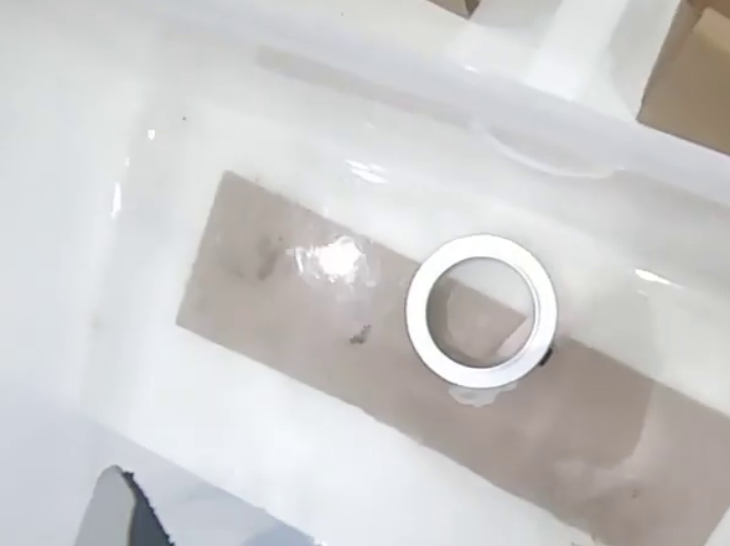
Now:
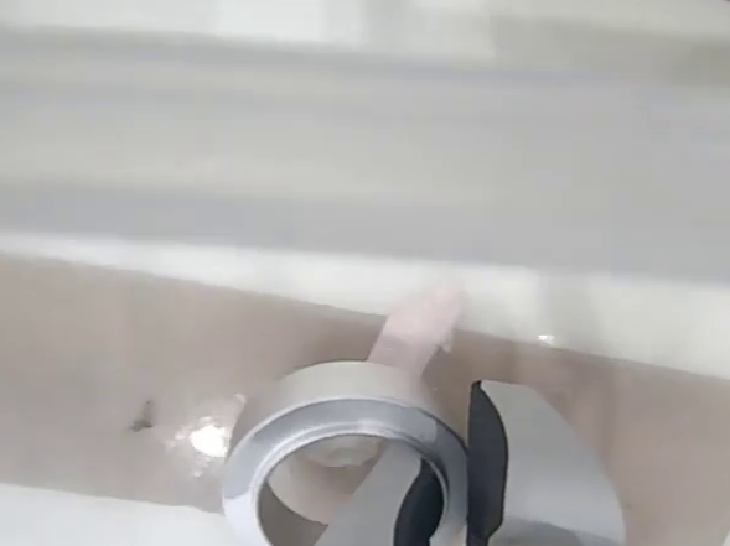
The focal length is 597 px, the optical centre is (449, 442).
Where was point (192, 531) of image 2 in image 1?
[351, 430]
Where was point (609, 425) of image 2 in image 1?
[643, 425]
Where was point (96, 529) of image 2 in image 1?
[289, 405]
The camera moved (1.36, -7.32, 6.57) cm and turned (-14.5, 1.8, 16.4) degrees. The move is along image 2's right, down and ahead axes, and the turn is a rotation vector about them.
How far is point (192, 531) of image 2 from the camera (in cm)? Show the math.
Same point in image 1: (351, 430)
Lens distortion: small
Without the rotation = (351, 430) rotated by (14.5, -1.8, -16.4) degrees = (307, 309)
Disparity in y = 309 - 531 = -222 px
Pixels from centre = 309 - 442 = -133 px
Depth = (focal length * move down - pixels from centre * move ahead) / disparity = (597 * (-7.32) - (-133) * 6.57) / (-222) = (-4370.04 - (-873.81)) / (-222) = -3496.23 / (-222) = 15.7 cm
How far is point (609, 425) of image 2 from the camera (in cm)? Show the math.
Same point in image 1: (643, 425)
Lens distortion: small
Without the rotation = (643, 425) rotated by (14.5, -1.8, -16.4) degrees = (597, 217)
Disparity in y = 217 - 425 = -208 px
Pixels from centre = 217 - 442 = -225 px
Depth = (focal length * move down - pixels from centre * move ahead) / disparity = (597 * (-7.32) - (-225) * 6.57) / (-208) = (-4370.04 - (-1478.25)) / (-208) = -2891.79 / (-208) = 13.9 cm
